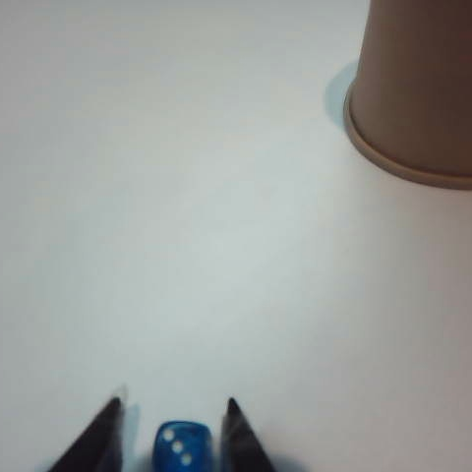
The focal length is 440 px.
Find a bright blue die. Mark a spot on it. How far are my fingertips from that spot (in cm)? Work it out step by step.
Where the fingertips would meet: at (172, 416), depth ~ 9.5 cm
Bright blue die: at (182, 449), depth ~ 10.2 cm
Ahead = object depth - fingertip depth = 10.2 - 9.5 = 0.7 cm
Right of the fingertips ~ 0.2 cm
Down from the fingertips ~ 1.0 cm
Total distance = sqrt(ahead**2 + right**2 + down**2) = sqrt(0.7**2 + 0.2**2 + 1.0**2) = 1.2 cm
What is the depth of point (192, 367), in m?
0.12
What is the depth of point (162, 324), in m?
0.13
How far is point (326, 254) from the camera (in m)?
0.13
